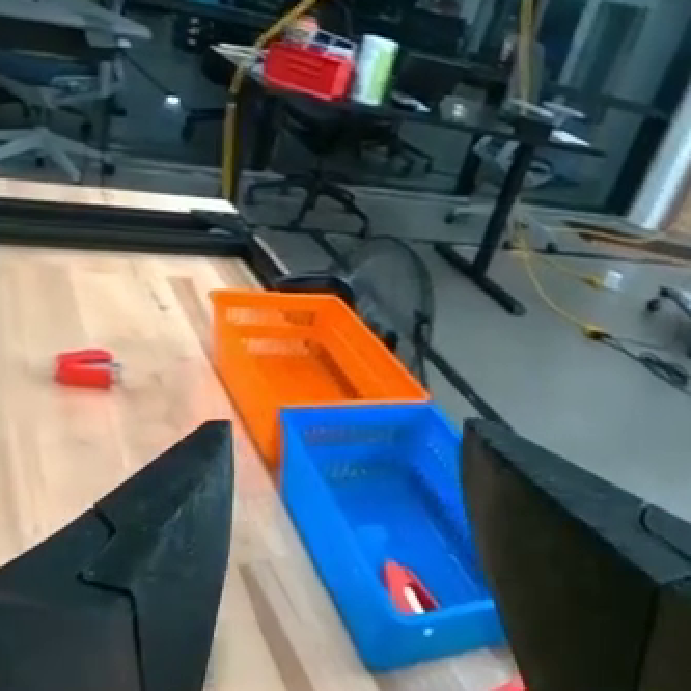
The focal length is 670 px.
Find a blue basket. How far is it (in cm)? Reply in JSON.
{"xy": [370, 476], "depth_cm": 44.3}
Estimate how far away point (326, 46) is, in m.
2.474
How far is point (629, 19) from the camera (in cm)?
452.7
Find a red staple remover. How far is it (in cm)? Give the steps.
Position in the image: (84, 368)
Edges: (57, 368), (119, 368)
Size in the image = 119 − 57 = 62 px
Actual size ≈ 4.1 cm
Distance = focal length × actual size / size in the image = 670 × 4.1 / 62 = 44.3 cm
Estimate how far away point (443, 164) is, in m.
4.349
